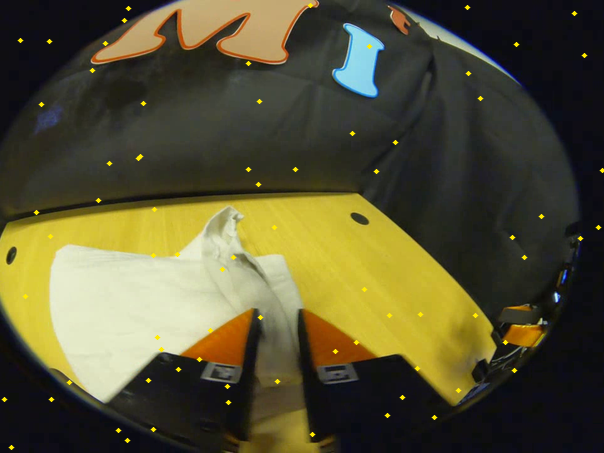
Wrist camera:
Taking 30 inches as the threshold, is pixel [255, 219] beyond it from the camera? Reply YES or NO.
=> NO.
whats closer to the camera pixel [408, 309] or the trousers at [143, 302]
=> The trousers at [143, 302].
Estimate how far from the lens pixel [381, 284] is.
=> Roughly 14.9 inches.
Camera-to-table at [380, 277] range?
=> Roughly 15.6 inches.
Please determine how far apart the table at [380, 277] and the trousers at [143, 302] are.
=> Roughly 16.5 inches.
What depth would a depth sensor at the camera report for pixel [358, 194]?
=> Roughly 27.0 inches.
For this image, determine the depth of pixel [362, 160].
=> Roughly 21.7 inches.
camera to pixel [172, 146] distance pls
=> Roughly 10.1 inches.
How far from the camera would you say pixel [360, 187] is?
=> Roughly 25.9 inches.
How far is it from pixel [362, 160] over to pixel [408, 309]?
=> Roughly 18.2 inches.
